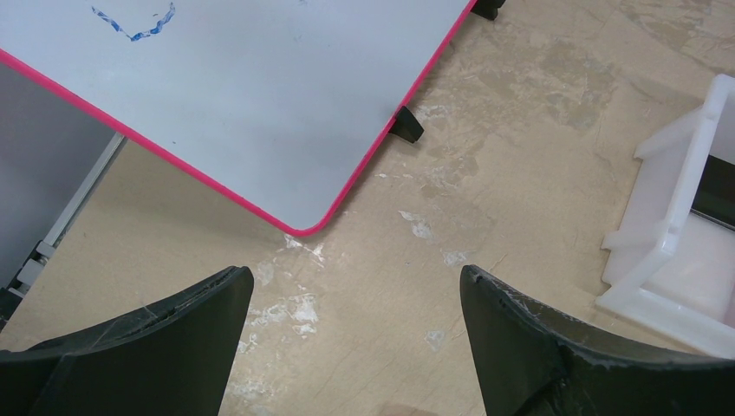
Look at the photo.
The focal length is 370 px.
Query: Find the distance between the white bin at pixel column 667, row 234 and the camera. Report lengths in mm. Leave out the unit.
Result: 239
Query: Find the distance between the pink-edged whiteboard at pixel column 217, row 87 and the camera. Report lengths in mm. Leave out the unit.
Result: 240
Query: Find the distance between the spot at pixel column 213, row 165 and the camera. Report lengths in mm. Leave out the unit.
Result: 250
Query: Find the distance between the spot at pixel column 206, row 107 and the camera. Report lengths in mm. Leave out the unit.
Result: 240
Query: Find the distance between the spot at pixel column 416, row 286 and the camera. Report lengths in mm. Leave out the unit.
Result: 317
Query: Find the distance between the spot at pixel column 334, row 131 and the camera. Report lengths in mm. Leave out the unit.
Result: 294
